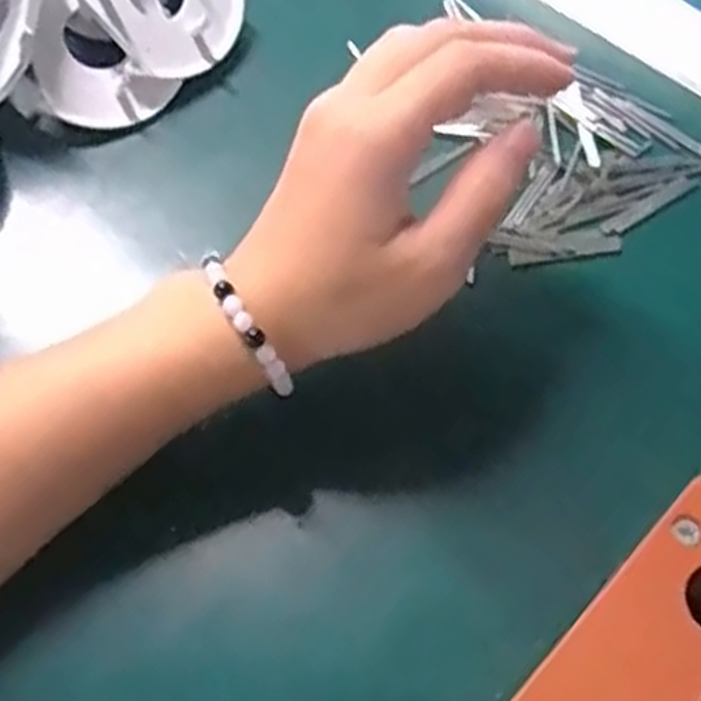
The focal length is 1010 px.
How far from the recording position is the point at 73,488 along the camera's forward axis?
0.930 feet

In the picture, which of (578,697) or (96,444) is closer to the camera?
(578,697)

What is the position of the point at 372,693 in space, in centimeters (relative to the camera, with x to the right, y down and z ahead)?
(0.7, 10.9, 32.3)

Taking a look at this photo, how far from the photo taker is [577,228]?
376 mm

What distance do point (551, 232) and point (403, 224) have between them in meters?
0.108

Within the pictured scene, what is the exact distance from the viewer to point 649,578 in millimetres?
243

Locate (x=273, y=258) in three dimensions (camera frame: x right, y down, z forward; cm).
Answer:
(-2.2, -2.6, 28.8)

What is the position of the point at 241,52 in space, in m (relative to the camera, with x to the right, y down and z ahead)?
(-0.045, -0.124, 0.416)

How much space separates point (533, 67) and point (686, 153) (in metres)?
0.129

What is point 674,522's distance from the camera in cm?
25.0

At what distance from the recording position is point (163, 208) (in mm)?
385

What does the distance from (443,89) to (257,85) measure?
0.510 ft

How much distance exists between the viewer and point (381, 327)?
28.8cm

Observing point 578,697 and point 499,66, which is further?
point 499,66

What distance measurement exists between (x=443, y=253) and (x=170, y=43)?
17.8 cm

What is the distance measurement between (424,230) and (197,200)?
0.137 metres

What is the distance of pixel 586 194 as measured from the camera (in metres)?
0.385

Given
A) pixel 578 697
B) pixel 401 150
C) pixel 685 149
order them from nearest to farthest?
pixel 578 697, pixel 401 150, pixel 685 149

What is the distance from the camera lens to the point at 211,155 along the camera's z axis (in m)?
0.401

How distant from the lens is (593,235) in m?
0.374

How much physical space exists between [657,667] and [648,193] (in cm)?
20.4

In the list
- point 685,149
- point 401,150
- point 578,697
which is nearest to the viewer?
point 578,697

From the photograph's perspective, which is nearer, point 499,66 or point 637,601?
point 637,601
